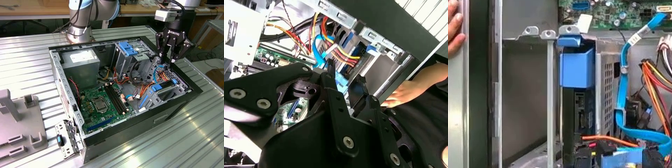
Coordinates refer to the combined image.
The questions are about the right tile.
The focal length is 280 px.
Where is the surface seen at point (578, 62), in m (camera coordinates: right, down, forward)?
(0.015, -0.017, 0.218)

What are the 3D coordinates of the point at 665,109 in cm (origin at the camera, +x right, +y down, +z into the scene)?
(10.7, 2.7, 27.4)

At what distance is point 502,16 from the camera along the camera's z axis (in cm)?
23.2

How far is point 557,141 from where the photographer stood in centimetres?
24.2

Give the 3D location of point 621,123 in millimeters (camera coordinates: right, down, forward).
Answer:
(61, 38, 273)

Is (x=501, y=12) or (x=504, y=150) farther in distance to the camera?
(x=504, y=150)

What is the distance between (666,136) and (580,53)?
96 millimetres

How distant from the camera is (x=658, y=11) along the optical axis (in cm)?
31.2

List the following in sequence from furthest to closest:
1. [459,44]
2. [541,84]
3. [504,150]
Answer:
[459,44], [541,84], [504,150]

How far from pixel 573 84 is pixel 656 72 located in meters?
0.102

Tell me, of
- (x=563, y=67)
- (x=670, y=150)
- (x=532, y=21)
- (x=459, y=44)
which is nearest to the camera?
(x=670, y=150)

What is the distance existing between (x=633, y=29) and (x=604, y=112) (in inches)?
5.79

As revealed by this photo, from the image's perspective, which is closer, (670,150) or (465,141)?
(670,150)

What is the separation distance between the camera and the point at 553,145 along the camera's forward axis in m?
0.239

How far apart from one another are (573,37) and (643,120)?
17.0 cm

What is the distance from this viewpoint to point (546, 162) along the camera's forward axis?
0.273 meters

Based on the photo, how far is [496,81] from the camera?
0.239 meters

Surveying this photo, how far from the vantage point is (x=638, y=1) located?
0.325 meters

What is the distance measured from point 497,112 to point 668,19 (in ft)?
0.714

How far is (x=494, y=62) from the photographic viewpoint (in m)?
0.238

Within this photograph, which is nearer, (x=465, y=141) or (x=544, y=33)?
(x=544, y=33)

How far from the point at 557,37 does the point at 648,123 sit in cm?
18.6

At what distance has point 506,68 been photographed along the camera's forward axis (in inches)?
11.08
